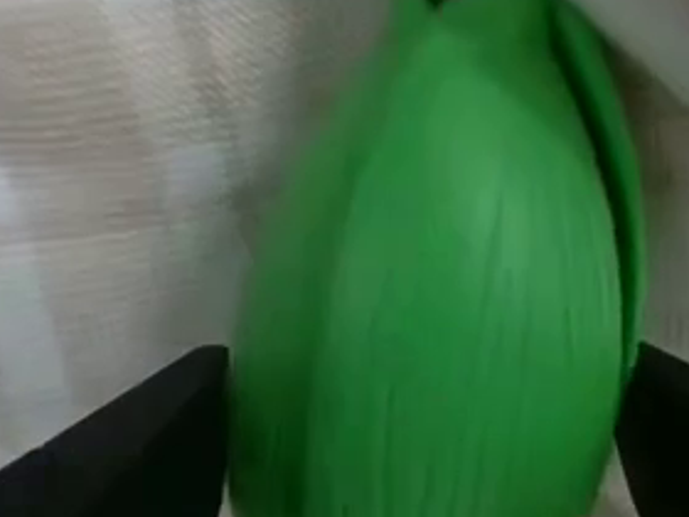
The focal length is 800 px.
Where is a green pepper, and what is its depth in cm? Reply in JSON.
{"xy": [439, 338], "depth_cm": 7.8}
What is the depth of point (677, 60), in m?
0.082
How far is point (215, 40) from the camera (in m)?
0.088
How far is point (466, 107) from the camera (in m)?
0.080
